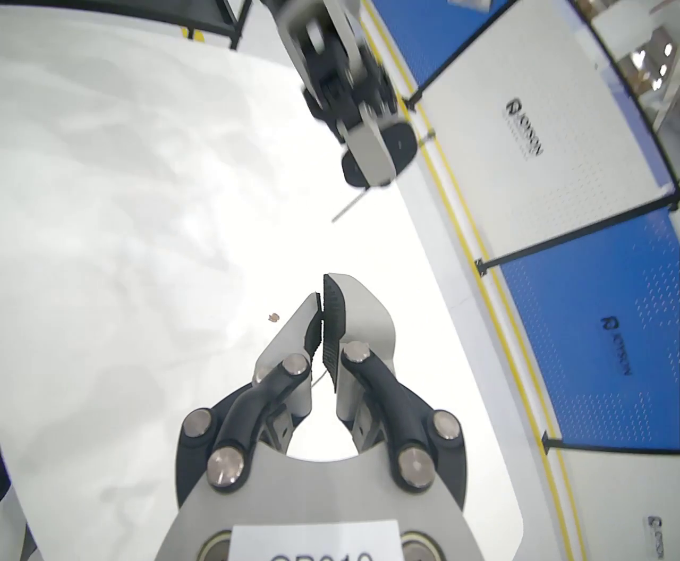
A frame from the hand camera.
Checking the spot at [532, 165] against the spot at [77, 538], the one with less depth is the spot at [77, 538].
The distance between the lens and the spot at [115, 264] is 235 millimetres.
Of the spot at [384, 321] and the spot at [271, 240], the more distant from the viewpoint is the spot at [271, 240].
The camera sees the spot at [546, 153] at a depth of 1281 millimetres.
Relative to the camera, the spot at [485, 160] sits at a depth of 1564 millimetres.
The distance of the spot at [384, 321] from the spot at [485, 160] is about 1932 millimetres.
